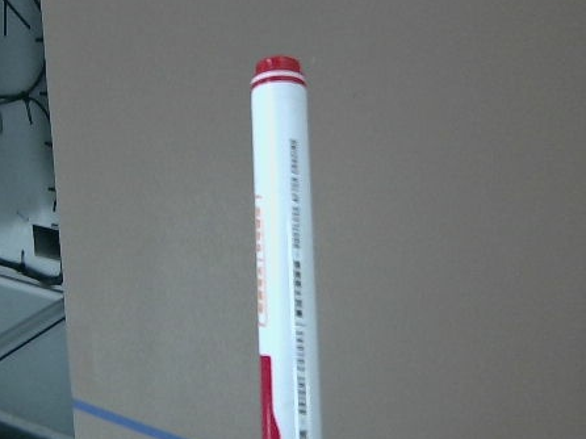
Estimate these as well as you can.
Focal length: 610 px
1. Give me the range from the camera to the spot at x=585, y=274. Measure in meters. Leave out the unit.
0.333
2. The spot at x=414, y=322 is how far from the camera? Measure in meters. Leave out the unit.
0.377
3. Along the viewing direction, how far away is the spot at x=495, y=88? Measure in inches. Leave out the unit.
12.6
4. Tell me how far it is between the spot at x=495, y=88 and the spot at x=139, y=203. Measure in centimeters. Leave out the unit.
24.4
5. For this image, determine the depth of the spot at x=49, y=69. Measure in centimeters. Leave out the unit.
42.0
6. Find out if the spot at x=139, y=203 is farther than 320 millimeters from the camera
yes
